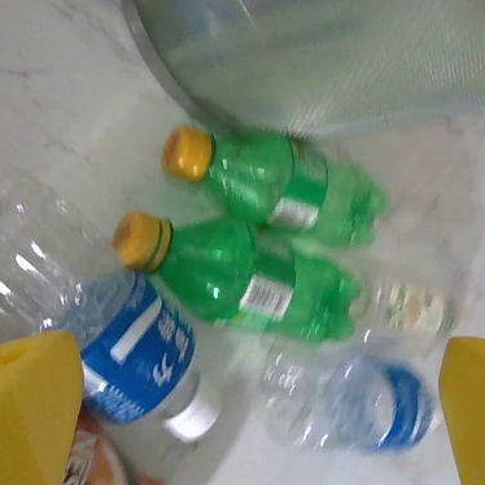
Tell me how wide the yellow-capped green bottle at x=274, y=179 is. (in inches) about 2.1 inches
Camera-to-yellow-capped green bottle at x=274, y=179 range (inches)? about 11.6 inches
